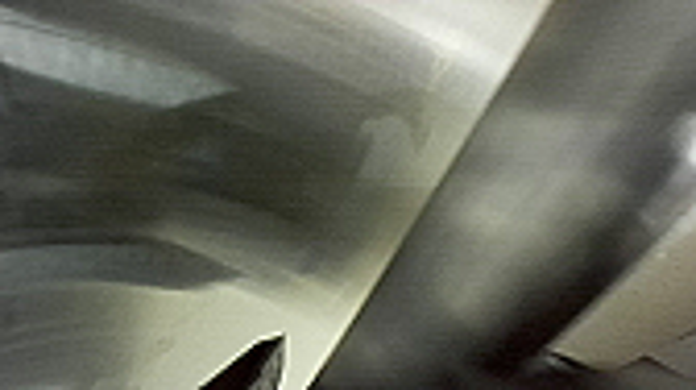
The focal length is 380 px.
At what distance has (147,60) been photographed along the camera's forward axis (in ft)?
0.332

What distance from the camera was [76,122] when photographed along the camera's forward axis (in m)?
0.102

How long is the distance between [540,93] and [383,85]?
0.061m

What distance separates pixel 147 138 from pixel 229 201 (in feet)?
0.117

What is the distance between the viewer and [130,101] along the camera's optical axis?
0.348ft

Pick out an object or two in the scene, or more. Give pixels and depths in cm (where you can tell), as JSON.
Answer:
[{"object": "dishwasher", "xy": [209, 155], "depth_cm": 12.5}, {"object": "darker band", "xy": [540, 209]}]

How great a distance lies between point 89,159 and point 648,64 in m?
0.180

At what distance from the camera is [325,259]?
170 millimetres

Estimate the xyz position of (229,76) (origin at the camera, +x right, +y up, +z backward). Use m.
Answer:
(-0.035, 0.035, -0.112)

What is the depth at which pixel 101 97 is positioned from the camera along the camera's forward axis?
102 mm

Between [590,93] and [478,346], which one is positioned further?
[478,346]

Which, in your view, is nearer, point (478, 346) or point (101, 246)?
point (101, 246)

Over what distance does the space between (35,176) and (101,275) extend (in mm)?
45

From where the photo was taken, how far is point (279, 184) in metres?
0.140

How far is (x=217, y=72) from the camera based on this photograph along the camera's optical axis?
110 mm

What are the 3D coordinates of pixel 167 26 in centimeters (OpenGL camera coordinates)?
(-4.7, 4.4, -9.9)

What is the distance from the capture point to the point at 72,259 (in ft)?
0.417
